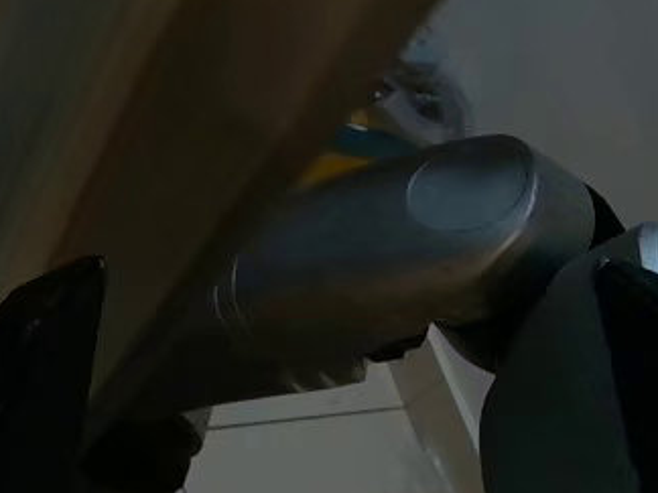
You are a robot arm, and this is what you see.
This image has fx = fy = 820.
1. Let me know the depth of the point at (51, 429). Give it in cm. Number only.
8.9
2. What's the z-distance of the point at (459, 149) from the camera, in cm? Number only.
36.9
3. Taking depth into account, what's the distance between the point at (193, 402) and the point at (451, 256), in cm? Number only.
19.4
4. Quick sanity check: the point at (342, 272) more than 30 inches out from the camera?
no
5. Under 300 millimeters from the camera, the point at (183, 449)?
no
